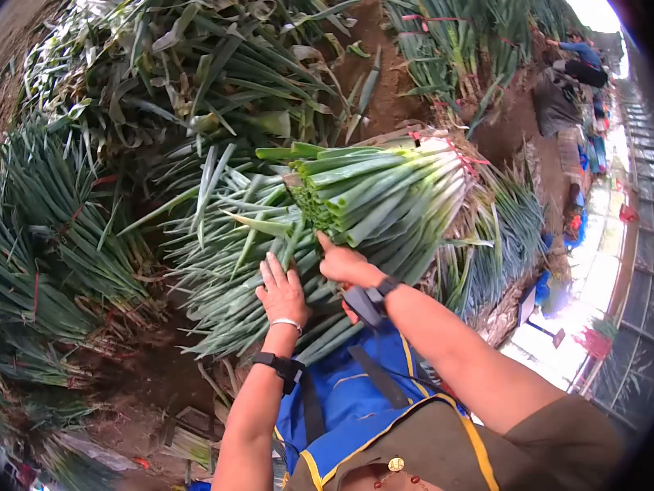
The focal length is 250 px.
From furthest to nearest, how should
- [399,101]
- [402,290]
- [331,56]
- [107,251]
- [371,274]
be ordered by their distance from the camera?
[399,101] > [331,56] > [107,251] > [371,274] > [402,290]

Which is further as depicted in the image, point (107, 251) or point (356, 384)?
point (107, 251)

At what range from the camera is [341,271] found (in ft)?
1.484

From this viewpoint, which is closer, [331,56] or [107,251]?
[107,251]

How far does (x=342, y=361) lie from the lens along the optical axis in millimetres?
594

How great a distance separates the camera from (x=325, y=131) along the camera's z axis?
904 millimetres

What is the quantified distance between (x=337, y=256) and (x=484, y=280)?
1.371 metres

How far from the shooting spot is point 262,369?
1.189ft

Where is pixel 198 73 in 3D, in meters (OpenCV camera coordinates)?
(-0.380, -0.528, 0.562)

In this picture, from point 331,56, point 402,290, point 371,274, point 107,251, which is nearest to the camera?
point 402,290

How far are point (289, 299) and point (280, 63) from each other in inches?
30.27

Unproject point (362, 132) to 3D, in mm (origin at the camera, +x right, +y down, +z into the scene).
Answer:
(155, -469, 966)

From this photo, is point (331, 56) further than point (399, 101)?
No

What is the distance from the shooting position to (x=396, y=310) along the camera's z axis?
35.5cm

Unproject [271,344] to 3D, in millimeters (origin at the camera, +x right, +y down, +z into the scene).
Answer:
(-95, 174, 408)

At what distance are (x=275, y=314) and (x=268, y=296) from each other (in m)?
0.043

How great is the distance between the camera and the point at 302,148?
0.600 metres

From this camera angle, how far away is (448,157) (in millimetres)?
674

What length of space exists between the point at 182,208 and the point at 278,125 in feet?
1.493

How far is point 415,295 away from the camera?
1.150 ft

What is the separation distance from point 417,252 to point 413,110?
2.648ft

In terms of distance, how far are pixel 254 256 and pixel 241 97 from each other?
0.519 m

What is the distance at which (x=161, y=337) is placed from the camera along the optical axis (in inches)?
29.75
